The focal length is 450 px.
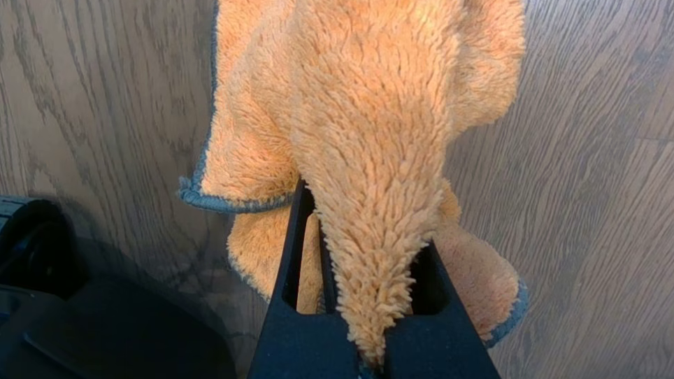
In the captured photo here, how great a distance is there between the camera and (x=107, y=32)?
39.9cm

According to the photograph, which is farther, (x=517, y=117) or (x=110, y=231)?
(x=110, y=231)

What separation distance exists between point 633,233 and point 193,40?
1.473ft

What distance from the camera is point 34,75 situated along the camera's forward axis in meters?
0.420

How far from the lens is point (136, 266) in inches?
20.33

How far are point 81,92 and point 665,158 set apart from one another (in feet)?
1.787

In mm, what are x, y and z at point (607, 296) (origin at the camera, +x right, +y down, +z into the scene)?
(276, 109, 466)

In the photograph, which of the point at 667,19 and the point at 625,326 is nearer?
the point at 667,19

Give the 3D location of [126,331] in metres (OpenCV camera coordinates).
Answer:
(-0.197, 0.133, 0.406)

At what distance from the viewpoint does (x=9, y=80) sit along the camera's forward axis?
0.423 m

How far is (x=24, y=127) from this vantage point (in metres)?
0.444

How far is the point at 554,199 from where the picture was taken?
422 millimetres

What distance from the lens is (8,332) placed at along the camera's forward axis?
313 millimetres

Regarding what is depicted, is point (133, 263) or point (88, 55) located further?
point (133, 263)

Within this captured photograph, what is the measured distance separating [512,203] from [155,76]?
35.9 centimetres

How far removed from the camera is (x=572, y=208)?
42.4 centimetres

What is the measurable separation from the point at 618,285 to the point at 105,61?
0.552 metres

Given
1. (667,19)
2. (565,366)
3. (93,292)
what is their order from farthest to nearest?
(565,366), (93,292), (667,19)

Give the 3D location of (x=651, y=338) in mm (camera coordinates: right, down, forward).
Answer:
(338, 161, 491)

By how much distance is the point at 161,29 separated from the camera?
0.396 metres

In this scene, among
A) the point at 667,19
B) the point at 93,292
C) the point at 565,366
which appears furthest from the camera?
the point at 565,366

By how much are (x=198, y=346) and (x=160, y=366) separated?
0.071 m

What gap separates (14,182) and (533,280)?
1.864 feet
